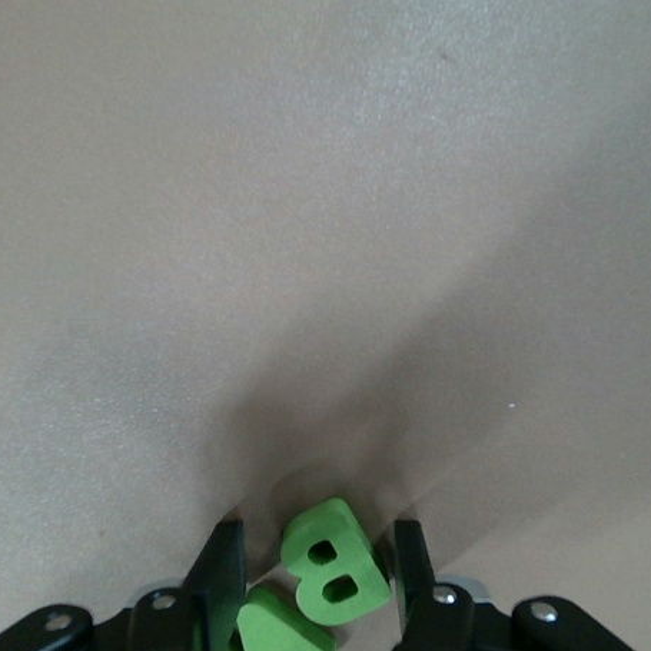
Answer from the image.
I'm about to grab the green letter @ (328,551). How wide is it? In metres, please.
approximately 0.022 m
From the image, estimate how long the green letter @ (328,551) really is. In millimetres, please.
approximately 31 mm
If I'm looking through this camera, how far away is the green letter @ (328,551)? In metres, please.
approximately 0.152 m
